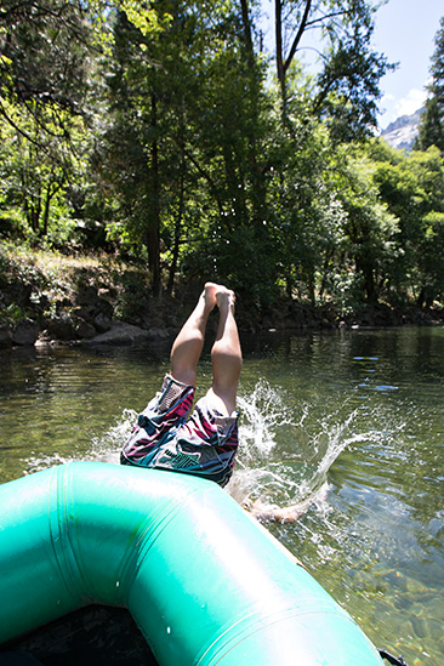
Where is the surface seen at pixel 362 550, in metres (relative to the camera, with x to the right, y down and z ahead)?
(0.99, 1.53, 3.06)

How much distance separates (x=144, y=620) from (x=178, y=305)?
54.4ft

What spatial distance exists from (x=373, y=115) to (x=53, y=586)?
28057 millimetres

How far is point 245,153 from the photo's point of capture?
749 inches

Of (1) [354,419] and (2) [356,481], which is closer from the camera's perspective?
(2) [356,481]

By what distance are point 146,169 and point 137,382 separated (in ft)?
36.0

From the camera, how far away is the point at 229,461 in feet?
10.4

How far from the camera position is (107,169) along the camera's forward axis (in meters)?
16.4

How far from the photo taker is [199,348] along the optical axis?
4.06m

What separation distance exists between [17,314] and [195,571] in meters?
12.6

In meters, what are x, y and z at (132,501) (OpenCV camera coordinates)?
(-0.40, 0.75, 2.00)

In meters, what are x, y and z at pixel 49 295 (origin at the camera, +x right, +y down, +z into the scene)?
(-5.02, -1.04, 13.83)

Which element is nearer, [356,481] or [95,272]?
[356,481]

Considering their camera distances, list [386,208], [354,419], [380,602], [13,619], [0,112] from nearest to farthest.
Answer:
[13,619]
[380,602]
[354,419]
[0,112]
[386,208]

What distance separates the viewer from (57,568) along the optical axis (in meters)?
1.98

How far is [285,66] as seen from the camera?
876 inches

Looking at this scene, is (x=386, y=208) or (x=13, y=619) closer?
(x=13, y=619)

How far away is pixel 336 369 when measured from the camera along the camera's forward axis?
10381 millimetres

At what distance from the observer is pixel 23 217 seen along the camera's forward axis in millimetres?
13791

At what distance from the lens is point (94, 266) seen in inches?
672

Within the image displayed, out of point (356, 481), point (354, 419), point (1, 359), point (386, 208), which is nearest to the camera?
point (356, 481)

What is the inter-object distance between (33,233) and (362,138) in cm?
1889

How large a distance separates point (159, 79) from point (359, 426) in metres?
14.2
